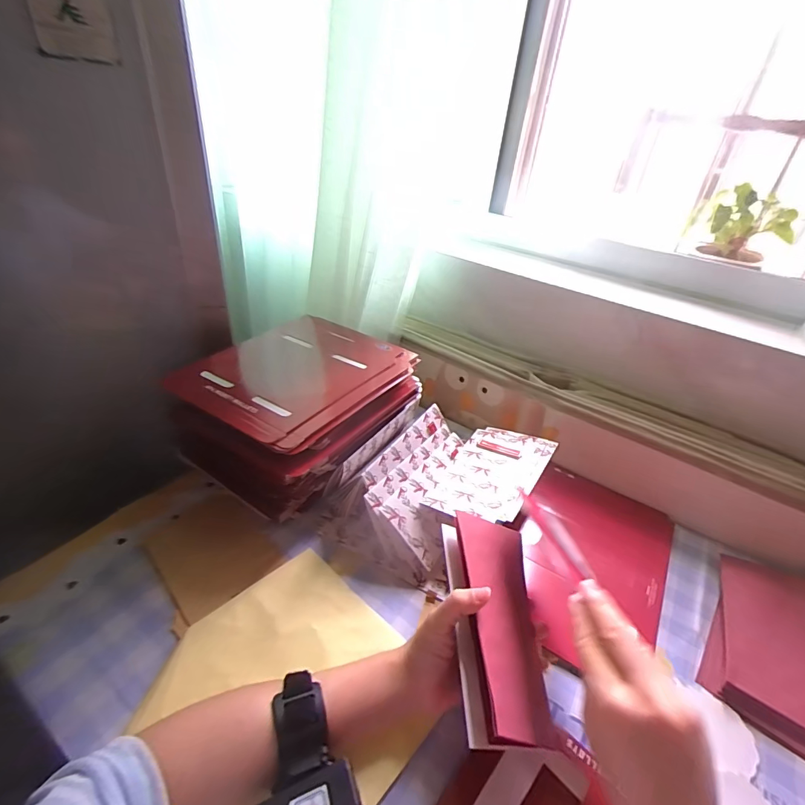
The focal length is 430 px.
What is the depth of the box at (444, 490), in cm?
53.7
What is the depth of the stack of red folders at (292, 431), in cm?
58.8
